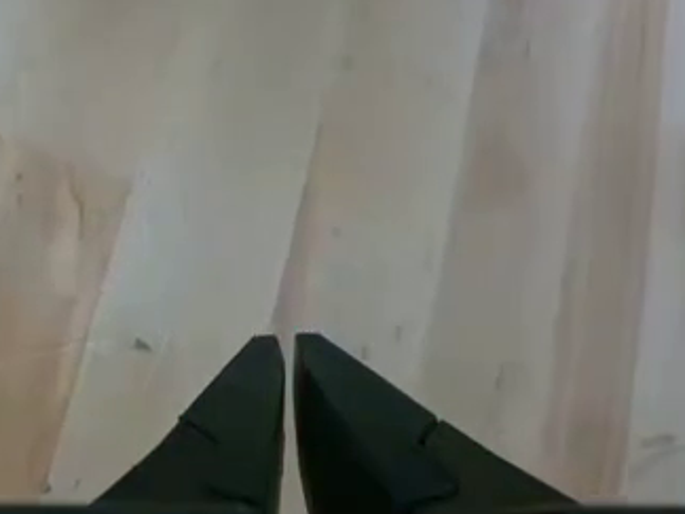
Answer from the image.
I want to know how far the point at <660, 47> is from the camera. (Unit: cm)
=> In this image, the depth of the point at <660, 47> is roughly 25.8 cm.
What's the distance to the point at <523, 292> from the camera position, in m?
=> Seen from the camera, the point at <523, 292> lies at a depth of 0.217 m.
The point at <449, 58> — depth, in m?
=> The range from the camera to the point at <449, 58> is 0.212 m.
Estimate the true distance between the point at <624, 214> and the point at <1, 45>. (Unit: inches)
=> Measured in 3D, the distance from the point at <624, 214> to the point at <1, 45> is 7.7 in.
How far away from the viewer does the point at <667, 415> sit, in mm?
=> In camera coordinates, the point at <667, 415> has a depth of 240 mm.
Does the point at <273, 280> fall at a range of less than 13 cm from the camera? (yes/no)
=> no
